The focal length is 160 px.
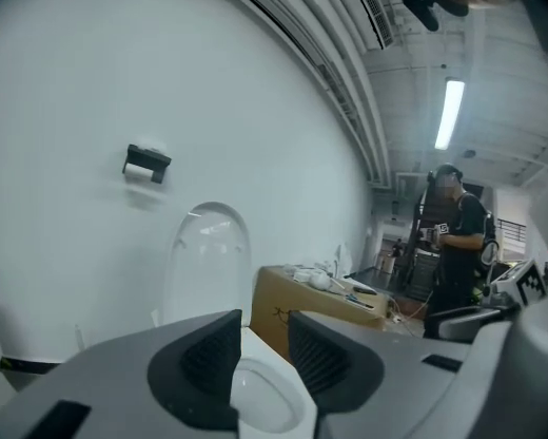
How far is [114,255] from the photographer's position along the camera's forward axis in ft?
1.509

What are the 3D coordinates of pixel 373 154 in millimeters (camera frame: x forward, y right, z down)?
(2416, 1683, -1118)

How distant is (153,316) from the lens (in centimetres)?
42.8

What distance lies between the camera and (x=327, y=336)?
65 millimetres

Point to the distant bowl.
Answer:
(266,399)

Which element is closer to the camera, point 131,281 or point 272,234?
point 131,281

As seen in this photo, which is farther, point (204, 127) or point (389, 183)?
point (389, 183)

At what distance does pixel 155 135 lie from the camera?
54.7cm

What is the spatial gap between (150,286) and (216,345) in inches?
30.09

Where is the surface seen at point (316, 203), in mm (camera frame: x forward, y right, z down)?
(1620, 438, -171)

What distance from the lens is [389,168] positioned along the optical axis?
276.1 cm

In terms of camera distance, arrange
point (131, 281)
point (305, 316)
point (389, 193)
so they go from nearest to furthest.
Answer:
point (305, 316), point (131, 281), point (389, 193)

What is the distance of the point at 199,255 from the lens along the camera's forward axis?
54.7 centimetres

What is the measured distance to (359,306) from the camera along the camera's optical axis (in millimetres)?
657

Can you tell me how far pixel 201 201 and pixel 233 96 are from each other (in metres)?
0.646

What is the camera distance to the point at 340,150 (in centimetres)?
200.6

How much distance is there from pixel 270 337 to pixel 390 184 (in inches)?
156.48

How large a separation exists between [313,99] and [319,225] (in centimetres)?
132.7
